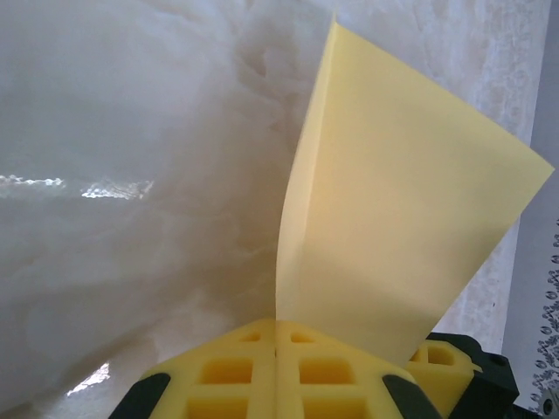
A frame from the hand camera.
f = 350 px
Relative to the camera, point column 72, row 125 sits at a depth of 3.1 inches.
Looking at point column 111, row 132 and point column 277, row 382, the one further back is point column 111, row 132.
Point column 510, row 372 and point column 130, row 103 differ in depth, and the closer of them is point column 130, row 103.
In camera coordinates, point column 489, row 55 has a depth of 11.6 inches.
